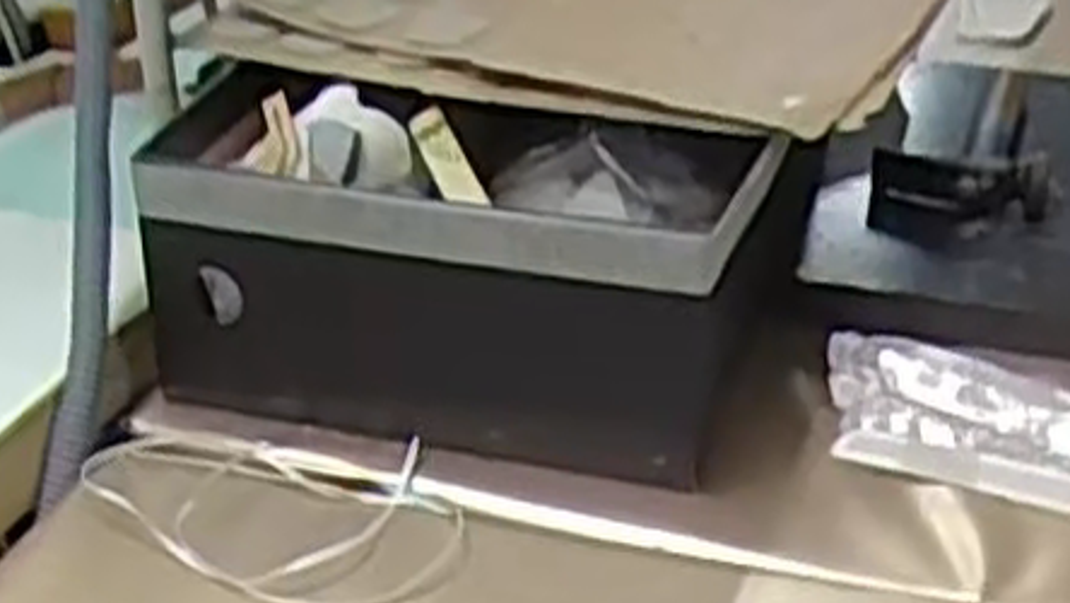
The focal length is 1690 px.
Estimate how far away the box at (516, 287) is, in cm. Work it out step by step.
Opposite edges: (130, 168), (795, 262)
Physical size ≈ 29.0 cm
Size in pixels = √((795 − 130)² + (262 − 168)²) = 672 px
Depth = focal length × physical size ÷ size in pixels = 1690 × 29.0 ÷ 672 = 72.9 cm
